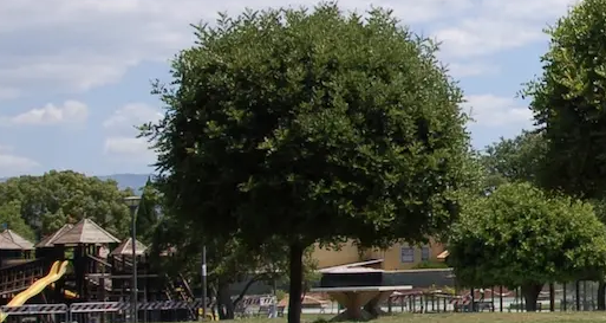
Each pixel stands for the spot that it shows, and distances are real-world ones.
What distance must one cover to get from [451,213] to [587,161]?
654 cm

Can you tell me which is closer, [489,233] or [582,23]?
[582,23]

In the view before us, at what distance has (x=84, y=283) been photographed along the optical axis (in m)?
57.7

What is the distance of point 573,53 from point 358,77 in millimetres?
5967

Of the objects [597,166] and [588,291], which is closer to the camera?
[597,166]

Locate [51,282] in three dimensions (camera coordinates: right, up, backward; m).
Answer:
(-12.16, -5.82, -57.04)

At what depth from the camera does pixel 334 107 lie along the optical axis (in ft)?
59.6

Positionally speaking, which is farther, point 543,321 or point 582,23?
point 543,321

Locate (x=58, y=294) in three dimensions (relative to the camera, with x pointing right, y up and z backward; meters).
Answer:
(-12.28, -6.64, -59.26)

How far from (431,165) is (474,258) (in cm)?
2173

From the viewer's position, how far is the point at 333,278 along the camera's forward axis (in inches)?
1336

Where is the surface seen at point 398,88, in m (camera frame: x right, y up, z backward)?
(1.51, 1.15, -18.53)

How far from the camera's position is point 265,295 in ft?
219

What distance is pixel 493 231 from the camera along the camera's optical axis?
127 ft

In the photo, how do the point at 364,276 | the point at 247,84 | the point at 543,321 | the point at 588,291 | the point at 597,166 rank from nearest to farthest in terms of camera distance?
1. the point at 597,166
2. the point at 247,84
3. the point at 543,321
4. the point at 364,276
5. the point at 588,291

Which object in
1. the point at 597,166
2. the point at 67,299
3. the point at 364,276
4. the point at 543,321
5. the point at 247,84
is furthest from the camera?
the point at 67,299

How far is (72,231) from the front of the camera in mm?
58278

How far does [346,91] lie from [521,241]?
2146 cm

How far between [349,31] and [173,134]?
3349mm

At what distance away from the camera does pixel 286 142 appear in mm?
18159

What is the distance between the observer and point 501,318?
28514 mm

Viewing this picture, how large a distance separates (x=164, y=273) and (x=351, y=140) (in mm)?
39717

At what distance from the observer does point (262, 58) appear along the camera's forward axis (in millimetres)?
18690
